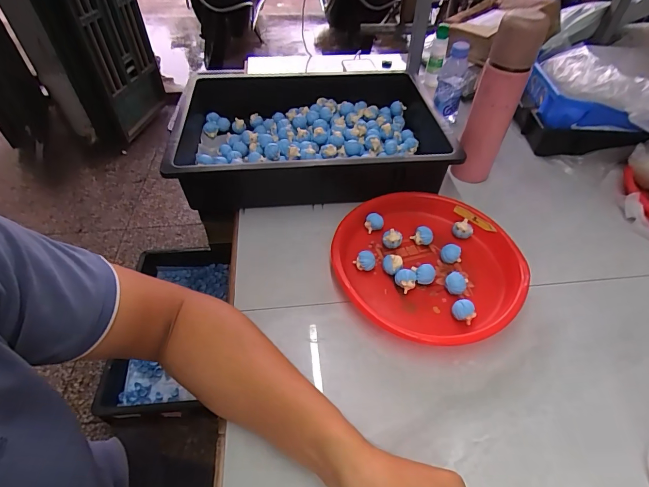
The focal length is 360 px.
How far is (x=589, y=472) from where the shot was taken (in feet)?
1.146

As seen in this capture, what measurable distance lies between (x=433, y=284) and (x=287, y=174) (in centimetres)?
26.2

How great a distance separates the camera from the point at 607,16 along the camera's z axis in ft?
2.512

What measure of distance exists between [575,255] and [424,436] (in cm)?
36.9

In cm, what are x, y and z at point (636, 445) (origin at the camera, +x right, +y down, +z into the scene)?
(31.6, 20.5, 36.8)

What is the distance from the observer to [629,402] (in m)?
0.397

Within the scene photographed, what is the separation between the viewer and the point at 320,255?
1.776 feet

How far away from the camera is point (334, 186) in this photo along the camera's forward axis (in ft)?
1.874

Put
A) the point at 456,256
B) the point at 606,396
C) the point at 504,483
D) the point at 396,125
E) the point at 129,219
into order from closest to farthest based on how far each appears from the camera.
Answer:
the point at 504,483 → the point at 606,396 → the point at 456,256 → the point at 396,125 → the point at 129,219

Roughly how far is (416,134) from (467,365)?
45.6 centimetres

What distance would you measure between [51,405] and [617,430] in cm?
53.2

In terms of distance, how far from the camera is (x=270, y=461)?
358mm

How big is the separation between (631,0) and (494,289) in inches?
30.00

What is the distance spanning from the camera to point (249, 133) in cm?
67.0

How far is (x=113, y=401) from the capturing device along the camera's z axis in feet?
3.420

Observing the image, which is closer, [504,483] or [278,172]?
[504,483]

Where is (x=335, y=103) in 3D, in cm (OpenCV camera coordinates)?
(2.1, -27.6, 71.2)

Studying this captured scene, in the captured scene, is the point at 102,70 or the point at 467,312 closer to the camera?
the point at 467,312

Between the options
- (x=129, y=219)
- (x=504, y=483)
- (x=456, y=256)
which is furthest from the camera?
(x=129, y=219)

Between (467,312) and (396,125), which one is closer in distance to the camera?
(467,312)

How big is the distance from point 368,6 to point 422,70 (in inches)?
65.34

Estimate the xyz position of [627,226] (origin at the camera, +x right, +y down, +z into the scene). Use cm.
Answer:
(48.1, -2.7, 57.5)

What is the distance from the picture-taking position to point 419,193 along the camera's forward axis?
0.573 m
